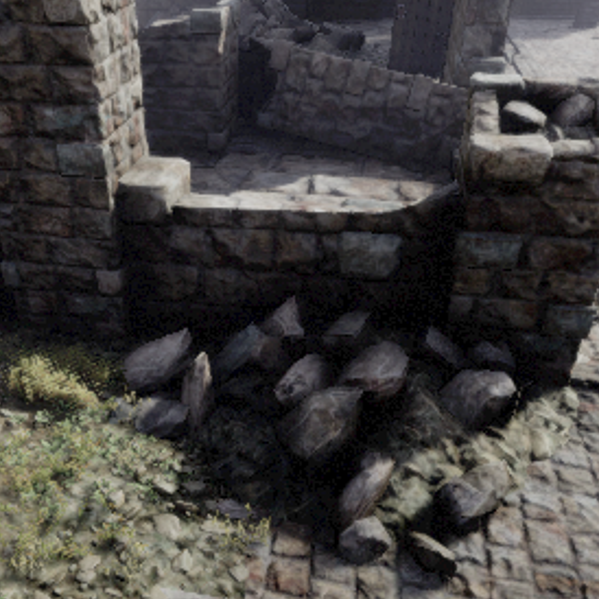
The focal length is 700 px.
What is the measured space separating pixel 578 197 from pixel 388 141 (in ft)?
18.6

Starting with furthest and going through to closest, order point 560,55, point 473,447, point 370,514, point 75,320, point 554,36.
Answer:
1. point 554,36
2. point 560,55
3. point 75,320
4. point 473,447
5. point 370,514

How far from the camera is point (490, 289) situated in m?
7.03

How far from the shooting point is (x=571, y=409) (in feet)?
23.6

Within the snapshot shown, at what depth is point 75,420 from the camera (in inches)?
250

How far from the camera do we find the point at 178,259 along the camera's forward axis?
7561 mm

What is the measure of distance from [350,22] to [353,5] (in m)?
1.30

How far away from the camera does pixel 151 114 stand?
38.3ft

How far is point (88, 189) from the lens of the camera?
22.8 ft

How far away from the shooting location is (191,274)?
7630 mm

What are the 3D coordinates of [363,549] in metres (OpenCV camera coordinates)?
(0.49, 1.96, 5.31)

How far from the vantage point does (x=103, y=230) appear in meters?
7.14

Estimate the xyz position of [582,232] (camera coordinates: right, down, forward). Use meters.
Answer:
(2.46, -0.53, 6.67)

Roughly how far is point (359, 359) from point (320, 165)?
5.65m

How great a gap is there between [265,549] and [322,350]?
2213mm

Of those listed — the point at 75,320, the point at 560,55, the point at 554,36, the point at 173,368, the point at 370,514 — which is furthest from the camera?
the point at 554,36

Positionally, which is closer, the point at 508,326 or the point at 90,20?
the point at 90,20

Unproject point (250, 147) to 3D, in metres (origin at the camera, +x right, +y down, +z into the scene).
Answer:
(-0.90, -2.50, 12.29)

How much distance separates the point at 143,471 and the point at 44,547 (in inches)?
45.5

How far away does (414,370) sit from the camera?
6.76m

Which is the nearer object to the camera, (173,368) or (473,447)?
(473,447)

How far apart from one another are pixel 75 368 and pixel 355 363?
283 cm
